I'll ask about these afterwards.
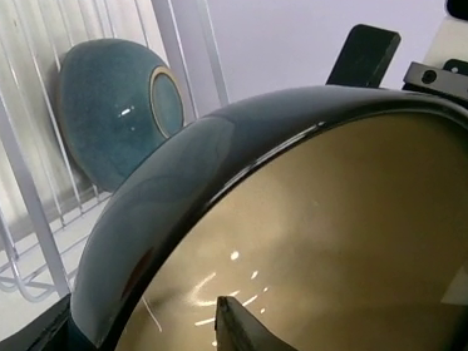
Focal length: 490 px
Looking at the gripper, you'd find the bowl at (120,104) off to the left in this shot.
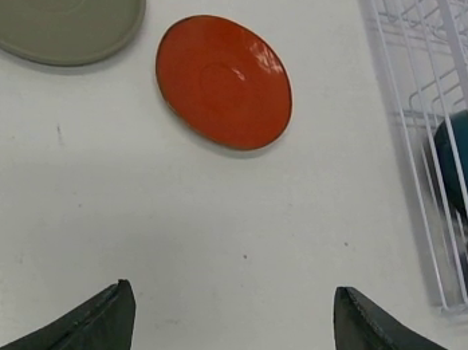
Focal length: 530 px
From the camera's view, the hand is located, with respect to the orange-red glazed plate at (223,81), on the right.
